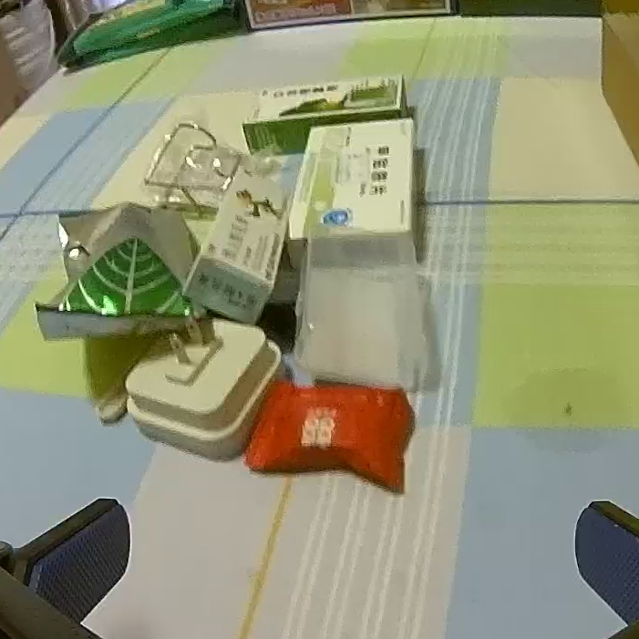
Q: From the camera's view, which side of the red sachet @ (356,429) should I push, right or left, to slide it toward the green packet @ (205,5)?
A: Right
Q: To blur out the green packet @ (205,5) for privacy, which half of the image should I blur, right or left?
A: Left
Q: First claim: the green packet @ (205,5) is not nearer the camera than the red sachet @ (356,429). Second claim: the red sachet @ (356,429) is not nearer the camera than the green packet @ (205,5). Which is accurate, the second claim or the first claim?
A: The first claim
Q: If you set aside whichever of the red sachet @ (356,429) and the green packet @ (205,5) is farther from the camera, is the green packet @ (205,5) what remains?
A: No
